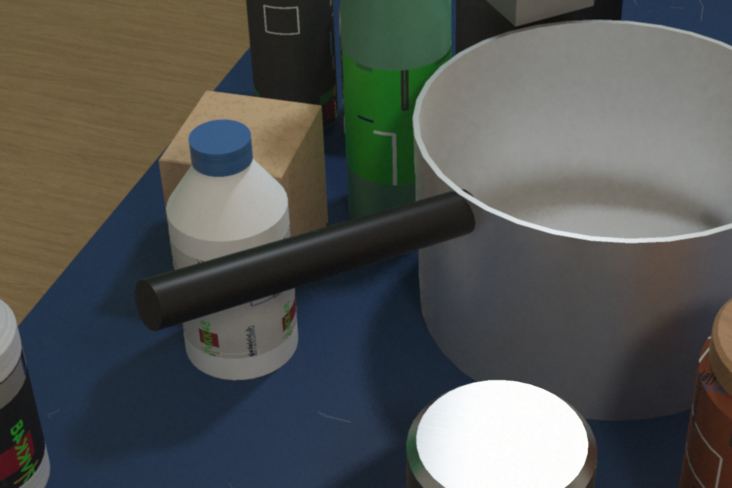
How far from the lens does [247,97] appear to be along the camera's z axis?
2.651ft

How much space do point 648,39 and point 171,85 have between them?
1576mm

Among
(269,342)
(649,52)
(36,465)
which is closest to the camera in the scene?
(36,465)

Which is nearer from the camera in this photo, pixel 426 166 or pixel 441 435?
pixel 441 435

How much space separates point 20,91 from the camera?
2.295 metres

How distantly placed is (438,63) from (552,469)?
293mm

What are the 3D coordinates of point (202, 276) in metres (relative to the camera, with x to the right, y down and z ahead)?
(-0.067, 0.013, 0.593)

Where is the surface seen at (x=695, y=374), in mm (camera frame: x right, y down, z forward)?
(161, 64, 706)

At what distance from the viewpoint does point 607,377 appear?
2.291 ft

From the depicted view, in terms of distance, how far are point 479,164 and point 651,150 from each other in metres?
0.101

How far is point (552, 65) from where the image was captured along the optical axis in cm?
81.2

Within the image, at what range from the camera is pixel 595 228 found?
833mm

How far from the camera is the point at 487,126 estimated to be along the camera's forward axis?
2.681ft

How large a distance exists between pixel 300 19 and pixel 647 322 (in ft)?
1.009

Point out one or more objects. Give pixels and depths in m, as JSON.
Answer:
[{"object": "pot", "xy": [555, 164], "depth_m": 0.853}]

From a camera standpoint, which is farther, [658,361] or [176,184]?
[176,184]

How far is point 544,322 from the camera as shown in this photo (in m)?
0.686

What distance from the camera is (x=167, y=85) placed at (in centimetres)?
229.7
